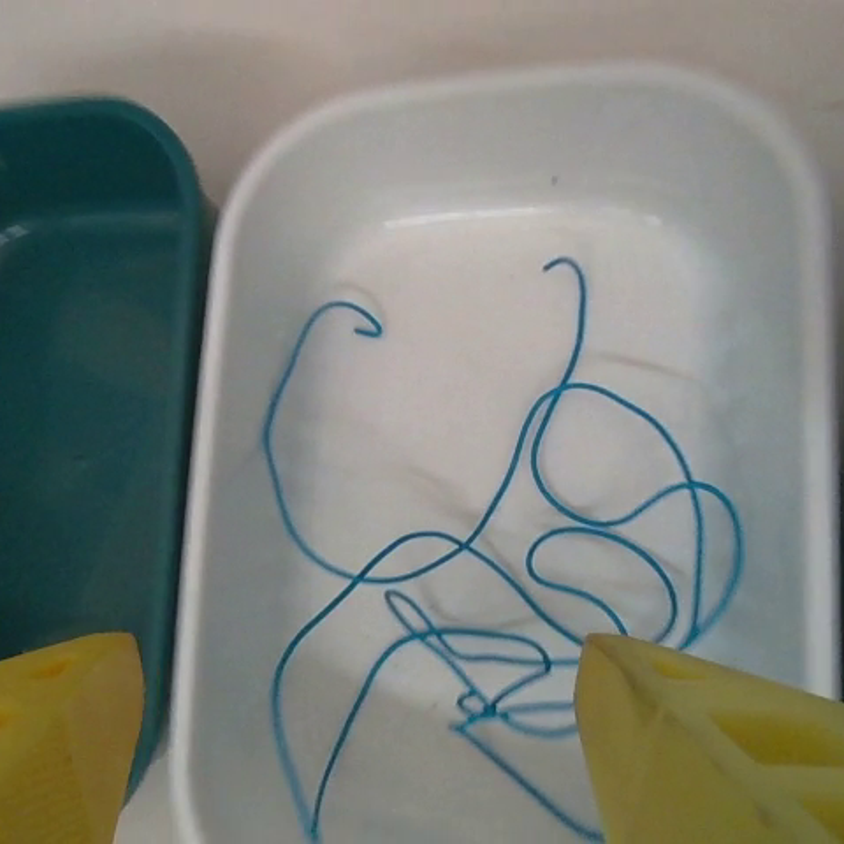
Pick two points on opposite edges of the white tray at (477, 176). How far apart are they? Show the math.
Physical size ≈ 16.4 cm
Opposite edges: (194, 454), (834, 454)
Size in pixels = 834 - 194 = 640 px
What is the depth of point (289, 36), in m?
0.289
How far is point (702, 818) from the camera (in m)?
0.063
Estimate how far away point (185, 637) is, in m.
0.197
